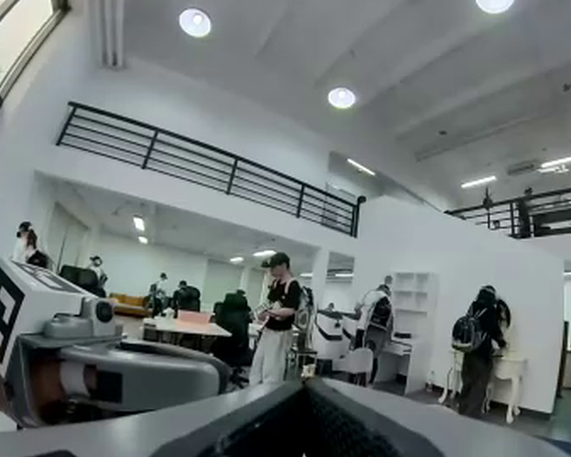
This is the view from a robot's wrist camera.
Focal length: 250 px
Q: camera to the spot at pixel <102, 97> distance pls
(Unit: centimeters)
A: 370.4
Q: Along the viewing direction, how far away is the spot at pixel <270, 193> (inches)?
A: 193.9
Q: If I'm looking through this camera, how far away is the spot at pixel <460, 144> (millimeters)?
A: 5654
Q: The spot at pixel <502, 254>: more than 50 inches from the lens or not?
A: yes
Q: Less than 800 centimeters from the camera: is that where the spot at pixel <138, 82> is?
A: yes
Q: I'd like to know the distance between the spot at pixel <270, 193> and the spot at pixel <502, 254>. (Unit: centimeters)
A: 400.4
